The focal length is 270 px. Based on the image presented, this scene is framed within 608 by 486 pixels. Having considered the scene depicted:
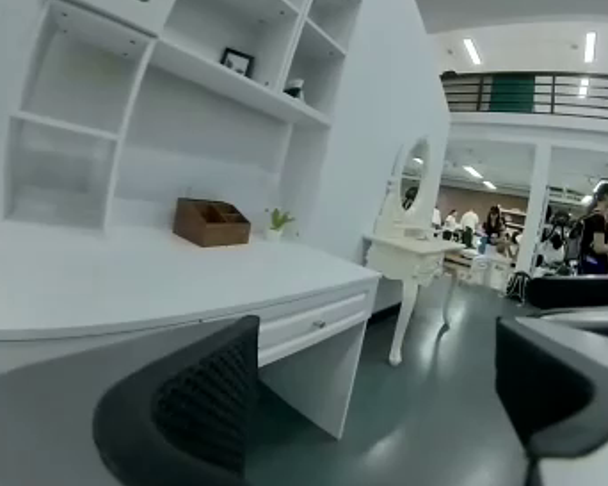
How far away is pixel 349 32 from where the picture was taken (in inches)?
36.75

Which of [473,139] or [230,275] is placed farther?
[473,139]

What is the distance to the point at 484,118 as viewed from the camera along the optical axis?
339.3 cm

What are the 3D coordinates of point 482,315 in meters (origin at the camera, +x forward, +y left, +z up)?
(2.545, -1.906, -0.892)

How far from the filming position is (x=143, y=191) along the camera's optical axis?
34.01 inches

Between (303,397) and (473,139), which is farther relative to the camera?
(473,139)

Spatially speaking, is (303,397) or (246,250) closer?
(246,250)

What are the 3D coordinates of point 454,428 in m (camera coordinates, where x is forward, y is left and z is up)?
(1.061, -0.646, -0.925)

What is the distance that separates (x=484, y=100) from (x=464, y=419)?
4.755 metres

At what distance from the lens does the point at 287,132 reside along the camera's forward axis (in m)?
1.183

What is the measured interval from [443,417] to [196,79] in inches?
70.15

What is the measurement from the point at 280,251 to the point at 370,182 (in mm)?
977

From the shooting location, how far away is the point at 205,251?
0.781 meters

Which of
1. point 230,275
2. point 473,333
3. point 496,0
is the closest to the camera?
point 230,275

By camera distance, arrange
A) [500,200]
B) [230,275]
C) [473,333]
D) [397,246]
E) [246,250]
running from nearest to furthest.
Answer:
[230,275], [246,250], [397,246], [473,333], [500,200]

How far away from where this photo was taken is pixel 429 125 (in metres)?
2.052

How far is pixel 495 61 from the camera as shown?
3.472 metres

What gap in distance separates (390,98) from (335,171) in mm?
713

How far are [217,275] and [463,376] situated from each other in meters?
1.660

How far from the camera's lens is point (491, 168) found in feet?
14.323

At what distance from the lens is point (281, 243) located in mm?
1091

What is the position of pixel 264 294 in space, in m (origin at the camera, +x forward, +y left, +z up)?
(0.570, 0.082, -0.105)

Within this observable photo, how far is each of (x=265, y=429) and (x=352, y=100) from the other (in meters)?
1.646
